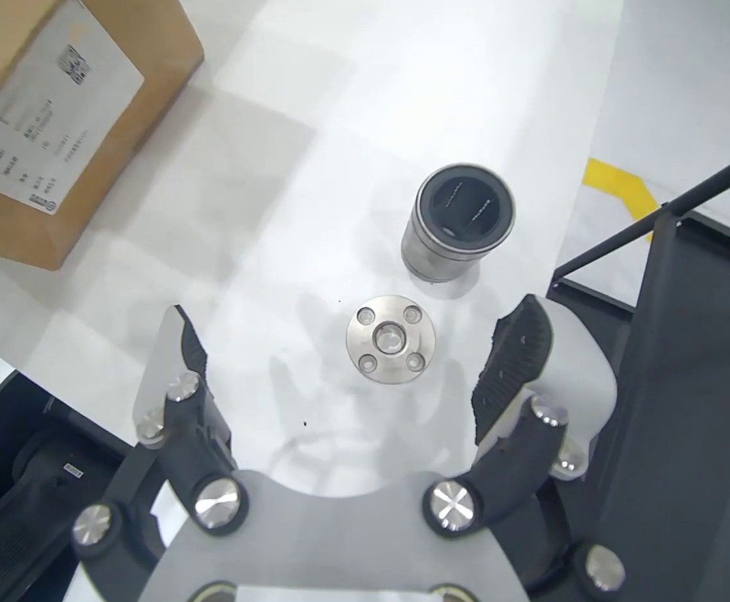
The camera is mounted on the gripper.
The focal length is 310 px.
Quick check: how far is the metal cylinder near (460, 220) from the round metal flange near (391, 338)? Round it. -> ~0.09 m
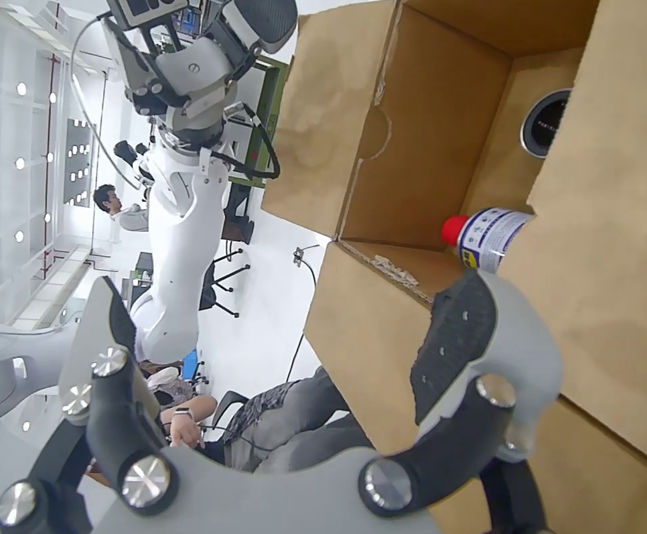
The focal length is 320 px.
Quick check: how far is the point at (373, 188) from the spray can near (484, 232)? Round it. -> ~0.12 m
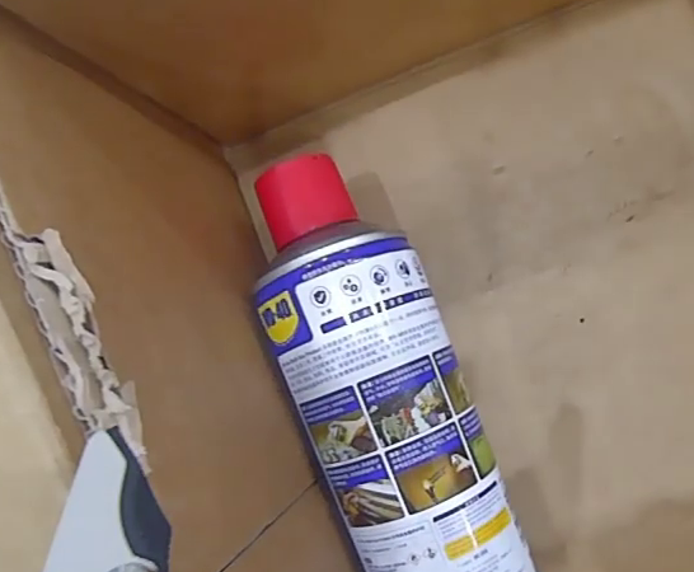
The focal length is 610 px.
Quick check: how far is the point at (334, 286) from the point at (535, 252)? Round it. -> ~0.10 m
